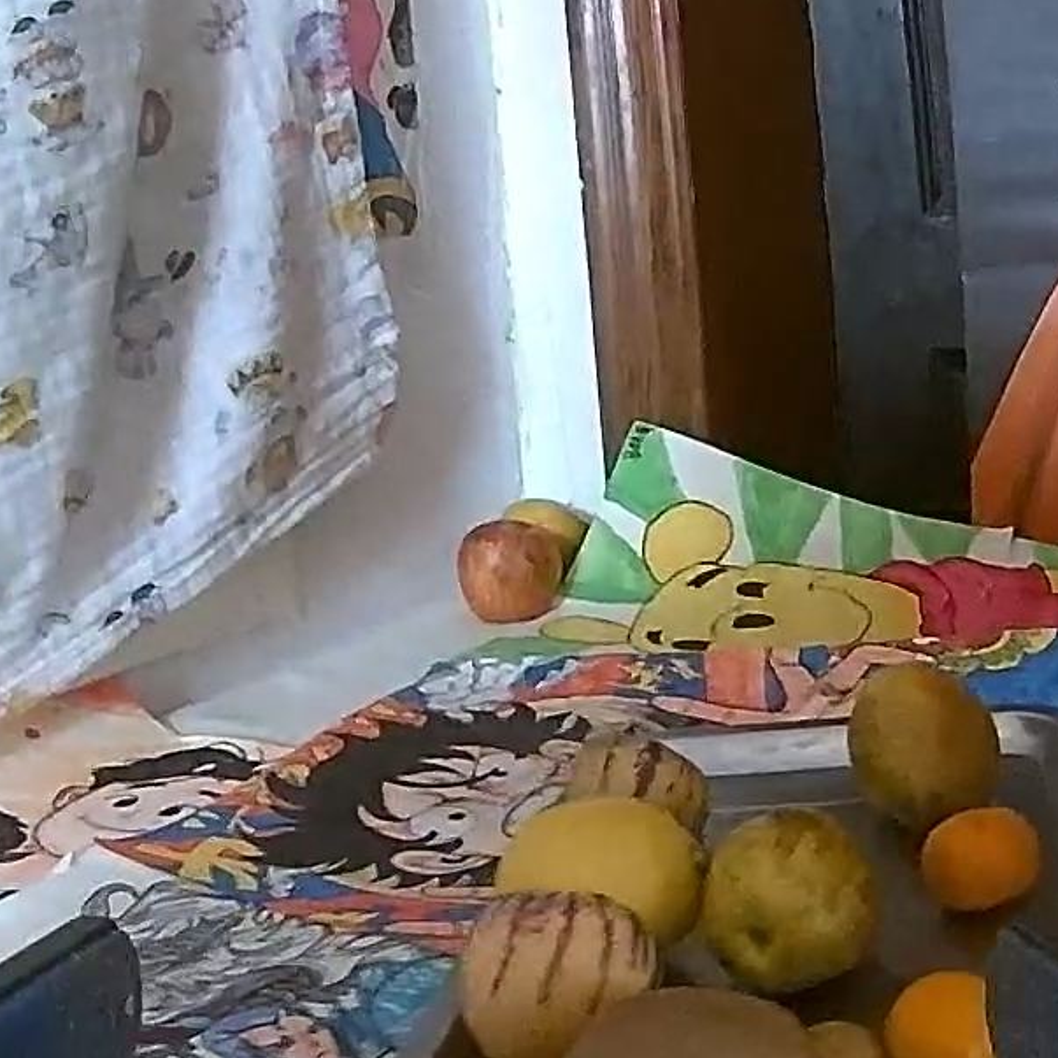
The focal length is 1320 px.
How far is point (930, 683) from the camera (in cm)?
43.7
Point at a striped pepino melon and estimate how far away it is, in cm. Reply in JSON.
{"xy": [558, 976], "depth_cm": 31.6}
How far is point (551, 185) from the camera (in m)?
0.817
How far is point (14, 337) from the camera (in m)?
0.521
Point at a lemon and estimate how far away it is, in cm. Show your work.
Pixel: (602, 862)
Edge pixels: (519, 827), (702, 889)
Span in pixels = sqrt((702 - 519)^2 + (889 - 827)^2) = 193 px
True span ≈ 5.6 cm
Distance = focal length * true span / span in pixels = 1320 * 5.6 / 193 = 38.3 cm
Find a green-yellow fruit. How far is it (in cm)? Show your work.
Pixel: (790, 897)
Edge pixels: (693, 933), (873, 873)
Span in pixels = sqrt((873 - 693)^2 + (933 - 873)^2) = 190 px
True span ≈ 5.1 cm
Distance = focal length * true span / span in pixels = 1320 * 5.1 / 190 = 35.4 cm
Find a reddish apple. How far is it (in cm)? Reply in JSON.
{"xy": [514, 564], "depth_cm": 75.7}
